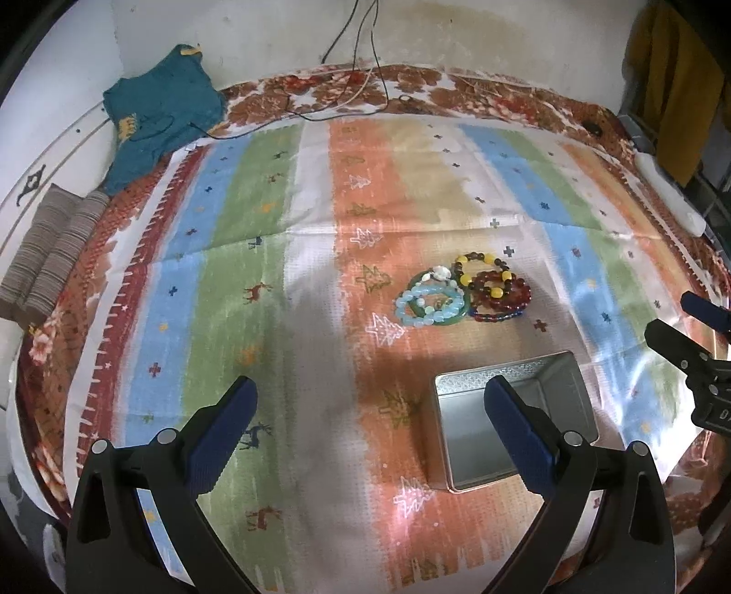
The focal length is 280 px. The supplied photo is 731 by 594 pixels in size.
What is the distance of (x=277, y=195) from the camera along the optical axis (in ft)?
1.336

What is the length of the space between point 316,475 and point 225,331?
180 mm

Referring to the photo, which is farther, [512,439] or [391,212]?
[391,212]

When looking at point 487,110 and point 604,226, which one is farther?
point 487,110

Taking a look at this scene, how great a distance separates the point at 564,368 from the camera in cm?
21.2

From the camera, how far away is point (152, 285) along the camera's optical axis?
31.5 cm

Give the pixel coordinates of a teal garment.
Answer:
(160, 110)

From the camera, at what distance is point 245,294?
30.6cm

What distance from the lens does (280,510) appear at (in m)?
0.185

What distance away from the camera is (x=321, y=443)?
220 millimetres

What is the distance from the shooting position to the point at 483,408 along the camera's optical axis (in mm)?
242

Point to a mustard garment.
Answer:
[672,78]

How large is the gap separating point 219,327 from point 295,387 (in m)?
0.117

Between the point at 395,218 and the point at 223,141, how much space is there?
50.8 cm

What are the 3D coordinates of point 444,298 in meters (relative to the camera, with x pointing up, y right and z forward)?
(0.003, 0.084, 0.314)

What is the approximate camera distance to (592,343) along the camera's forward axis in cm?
27.4

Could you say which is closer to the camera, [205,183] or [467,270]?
[467,270]

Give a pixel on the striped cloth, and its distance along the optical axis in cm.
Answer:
(256, 283), 31.5 cm

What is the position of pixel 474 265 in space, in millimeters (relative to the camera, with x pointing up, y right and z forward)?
(46, 134, 343)

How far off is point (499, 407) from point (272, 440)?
206 mm
